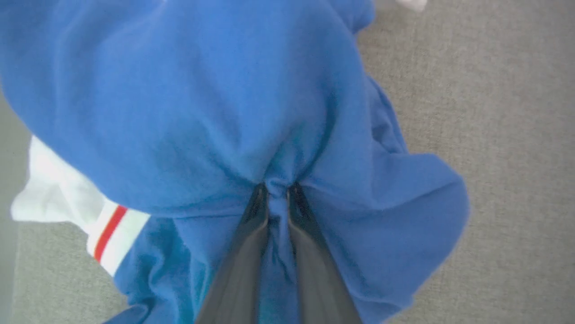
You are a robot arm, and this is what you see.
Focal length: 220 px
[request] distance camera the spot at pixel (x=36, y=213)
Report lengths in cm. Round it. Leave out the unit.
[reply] 11
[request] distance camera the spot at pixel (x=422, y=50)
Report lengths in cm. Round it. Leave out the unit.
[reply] 13
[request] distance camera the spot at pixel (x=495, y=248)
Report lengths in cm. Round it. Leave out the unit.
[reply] 12
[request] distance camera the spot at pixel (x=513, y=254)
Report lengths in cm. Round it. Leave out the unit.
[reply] 12
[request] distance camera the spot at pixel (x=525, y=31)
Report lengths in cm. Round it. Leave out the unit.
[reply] 15
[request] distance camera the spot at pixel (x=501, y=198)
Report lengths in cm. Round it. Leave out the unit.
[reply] 13
